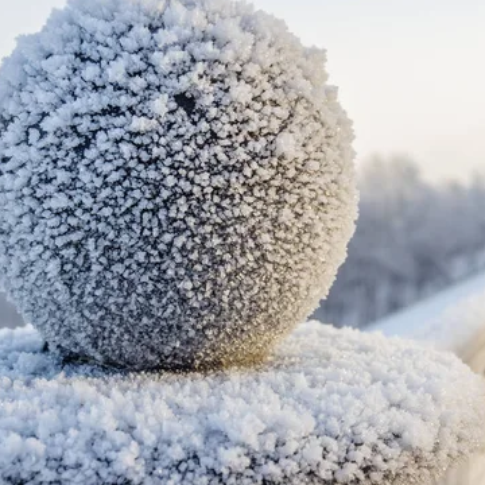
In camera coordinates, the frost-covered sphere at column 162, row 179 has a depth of 41.8 centimeters.
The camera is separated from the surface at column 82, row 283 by 41.9 centimeters.
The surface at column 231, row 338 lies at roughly 42.1 centimeters from the camera.
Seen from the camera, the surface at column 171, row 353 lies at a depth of 42.1 centimeters.
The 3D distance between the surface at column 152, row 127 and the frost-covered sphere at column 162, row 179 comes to 2.0 centimeters.
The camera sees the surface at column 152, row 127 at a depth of 41.8 centimeters.
